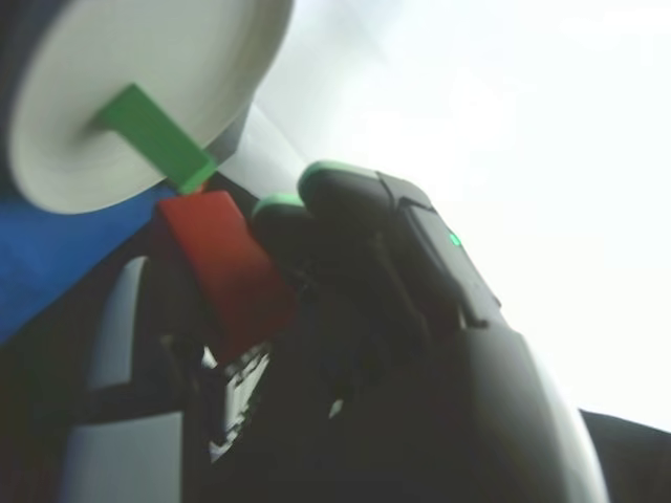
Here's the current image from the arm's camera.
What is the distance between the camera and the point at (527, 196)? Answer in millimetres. 362mm
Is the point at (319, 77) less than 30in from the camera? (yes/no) Yes
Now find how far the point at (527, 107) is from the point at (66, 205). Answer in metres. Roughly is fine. 0.34m
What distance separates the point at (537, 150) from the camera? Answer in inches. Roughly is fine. 12in
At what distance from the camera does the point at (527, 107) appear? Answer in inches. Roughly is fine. 11in
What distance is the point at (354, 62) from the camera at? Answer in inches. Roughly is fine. 13in
